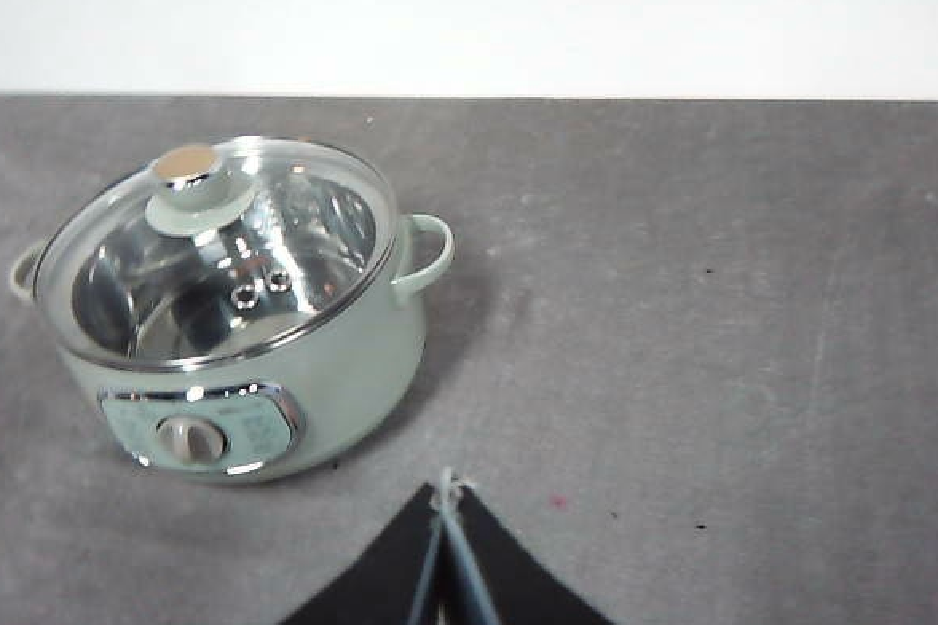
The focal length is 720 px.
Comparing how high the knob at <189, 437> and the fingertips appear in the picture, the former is higher.
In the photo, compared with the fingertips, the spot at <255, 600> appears lower.
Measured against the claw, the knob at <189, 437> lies left.
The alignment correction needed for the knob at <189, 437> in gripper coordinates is 15cm left and 12cm down.
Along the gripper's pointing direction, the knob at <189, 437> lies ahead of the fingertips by 27cm.
